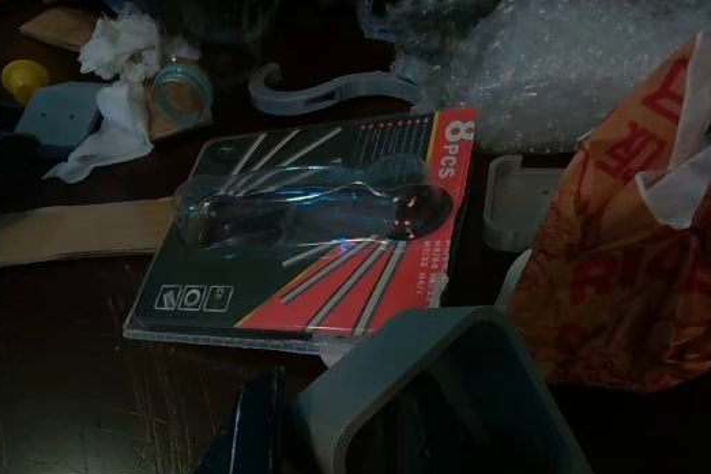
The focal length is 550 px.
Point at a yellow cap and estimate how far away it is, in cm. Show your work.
Pixel: (23, 76)
Edges: (8, 91), (40, 64)
Size in the image = √((40 − 8)² + (91 − 64)²) = 42 px
Actual size ≈ 2.8 cm
Depth = focal length × actual size / size in the image = 550 × 2.8 / 42 = 36.7 cm
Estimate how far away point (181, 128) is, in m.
0.304
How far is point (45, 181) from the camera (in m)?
0.319
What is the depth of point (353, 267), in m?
0.191
